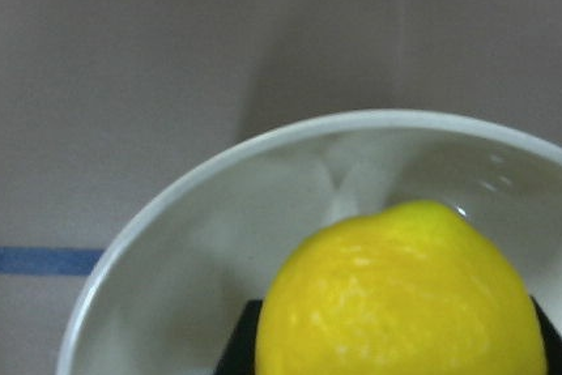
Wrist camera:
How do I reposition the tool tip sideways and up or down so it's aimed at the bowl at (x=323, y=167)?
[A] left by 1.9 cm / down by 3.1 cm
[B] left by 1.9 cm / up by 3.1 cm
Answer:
[B] left by 1.9 cm / up by 3.1 cm
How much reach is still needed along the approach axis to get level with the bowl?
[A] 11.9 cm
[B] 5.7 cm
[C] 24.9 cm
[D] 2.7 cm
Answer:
[B] 5.7 cm
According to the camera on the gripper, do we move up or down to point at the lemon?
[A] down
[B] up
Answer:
[B] up
